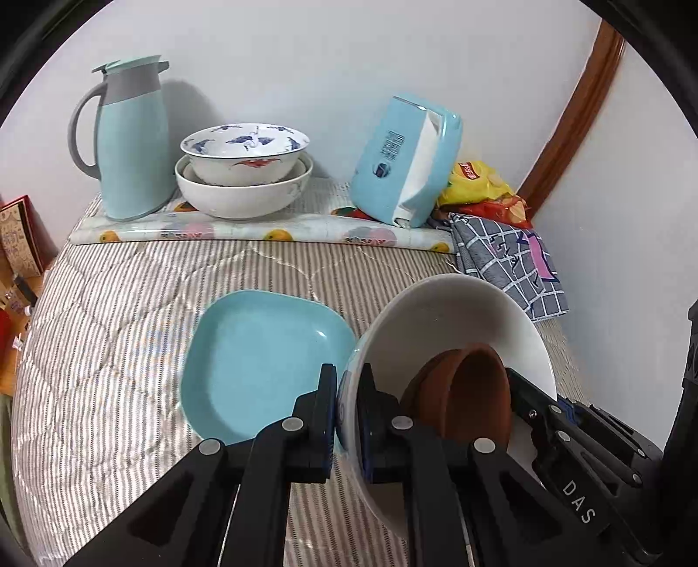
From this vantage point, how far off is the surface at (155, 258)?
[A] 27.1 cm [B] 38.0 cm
A
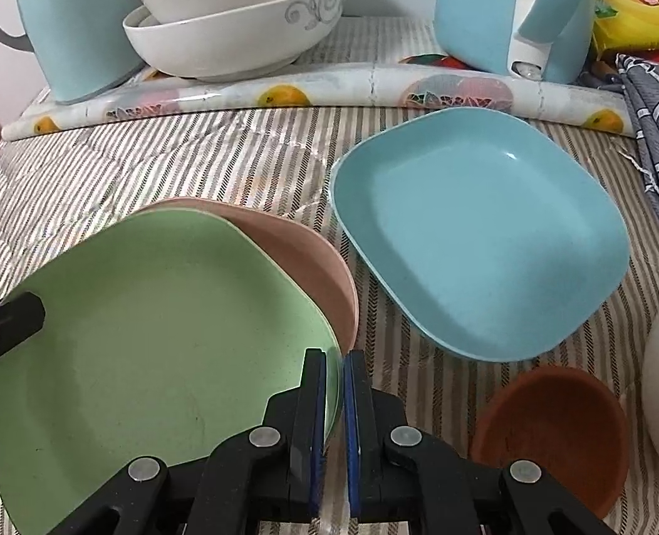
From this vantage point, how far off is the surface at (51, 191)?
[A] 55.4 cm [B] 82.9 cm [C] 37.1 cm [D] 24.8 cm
D
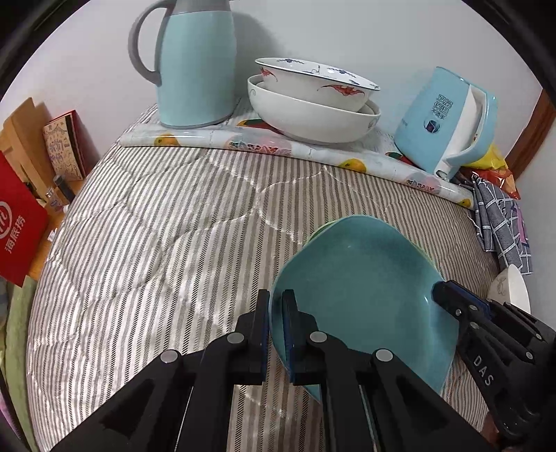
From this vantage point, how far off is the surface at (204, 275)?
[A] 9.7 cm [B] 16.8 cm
B
